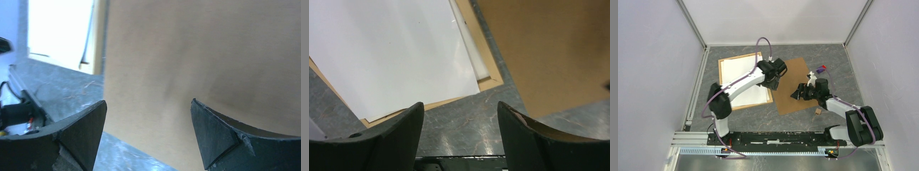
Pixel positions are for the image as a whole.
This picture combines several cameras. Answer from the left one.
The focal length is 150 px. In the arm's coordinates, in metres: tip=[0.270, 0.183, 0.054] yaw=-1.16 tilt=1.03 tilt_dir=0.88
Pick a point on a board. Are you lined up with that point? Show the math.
Board: at (199, 53)
Going straight down, the gripper lands at: (170, 99)
Gap right in the image ~ 0.035 m
Gap up in the image ~ 0.050 m
Image right, in the arm's axes = (cos(yaw), sin(yaw)) = (cos(-1.16), sin(-1.16)) = (0.399, -0.917)
Image up, in the arm's axes = (-sin(yaw), cos(yaw)) = (0.917, 0.399)
Move = gap right * image right + gap up * image up = 0.035 * (0.399, -0.917) + 0.050 * (0.917, 0.399) = (0.060, -0.012) m
New position = tip + move = (0.270, 0.183) + (0.060, -0.012) = (0.330, 0.171) m
Length of the move = sqrt(0.060**2 + (-0.012)**2) = 0.061 m
Lined up (within 0.02 m)? 0.061 >= 0.02, so no
